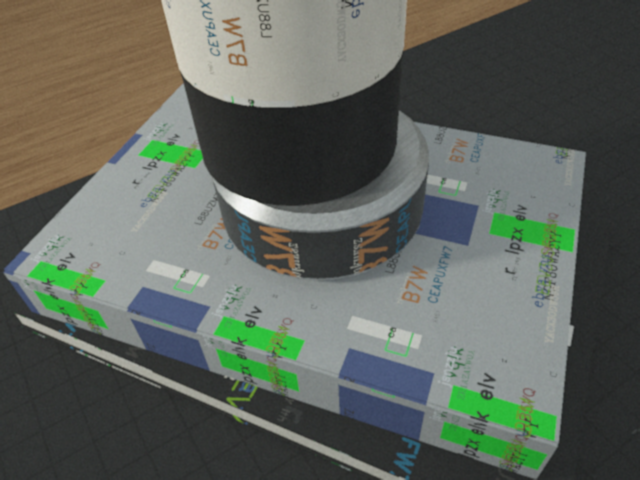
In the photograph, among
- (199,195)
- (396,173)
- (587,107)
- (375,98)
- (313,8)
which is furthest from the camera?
(587,107)

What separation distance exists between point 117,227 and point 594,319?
0.204 m

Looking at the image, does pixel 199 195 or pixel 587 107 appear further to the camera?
pixel 587 107

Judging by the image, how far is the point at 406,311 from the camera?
0.203 m

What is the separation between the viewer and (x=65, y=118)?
63.44 inches

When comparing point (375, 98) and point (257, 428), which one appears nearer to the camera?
point (375, 98)

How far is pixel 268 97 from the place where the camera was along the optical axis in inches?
6.33

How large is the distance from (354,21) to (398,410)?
0.124 metres

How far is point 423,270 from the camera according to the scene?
21.5 centimetres

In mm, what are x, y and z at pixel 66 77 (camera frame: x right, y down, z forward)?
(-803, -515, 1767)

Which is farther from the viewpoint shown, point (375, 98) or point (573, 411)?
point (573, 411)

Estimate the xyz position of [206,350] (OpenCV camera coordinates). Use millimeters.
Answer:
(-43, 41, 209)

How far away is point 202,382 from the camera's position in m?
0.218

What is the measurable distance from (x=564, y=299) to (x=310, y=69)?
12.4 cm

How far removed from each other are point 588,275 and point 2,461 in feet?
0.827

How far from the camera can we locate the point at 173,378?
0.722 ft

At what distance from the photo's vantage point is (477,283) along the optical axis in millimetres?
210

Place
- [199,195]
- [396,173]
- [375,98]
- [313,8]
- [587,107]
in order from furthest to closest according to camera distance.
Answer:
1. [587,107]
2. [199,195]
3. [396,173]
4. [375,98]
5. [313,8]

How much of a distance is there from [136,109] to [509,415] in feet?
5.340

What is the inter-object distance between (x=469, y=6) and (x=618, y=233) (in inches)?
75.34

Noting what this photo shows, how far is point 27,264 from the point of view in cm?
22.7

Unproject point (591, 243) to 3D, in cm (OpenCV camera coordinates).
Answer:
(12.5, 0.2, 25.7)

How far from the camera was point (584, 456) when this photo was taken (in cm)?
20.6
